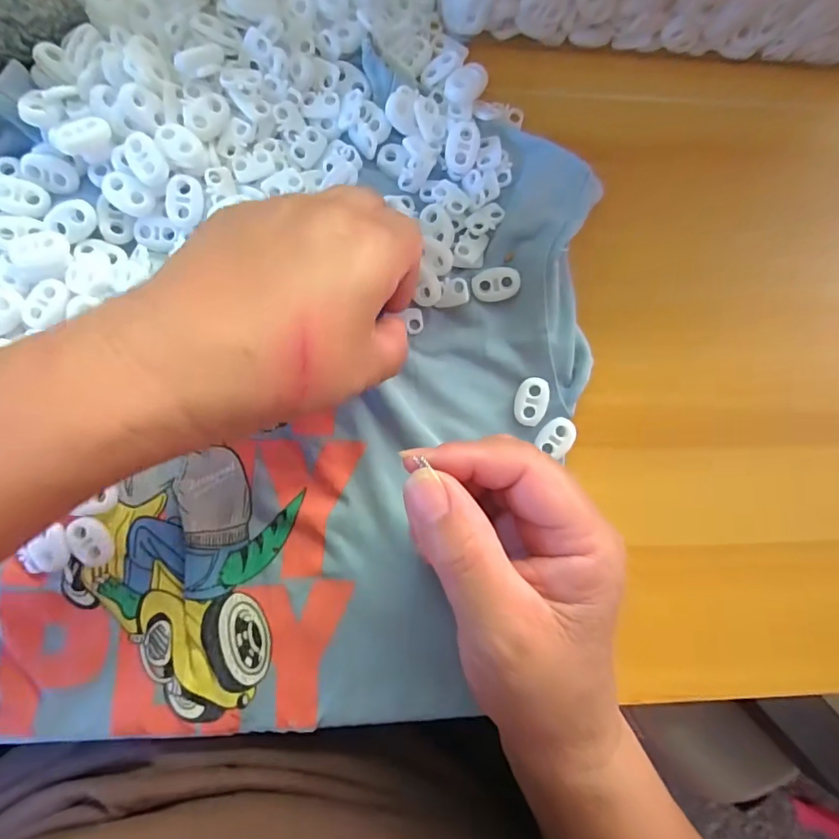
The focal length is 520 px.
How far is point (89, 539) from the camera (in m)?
0.22
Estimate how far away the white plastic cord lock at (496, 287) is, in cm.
24.1
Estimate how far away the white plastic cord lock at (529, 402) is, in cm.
24.3
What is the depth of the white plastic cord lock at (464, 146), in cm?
24.2
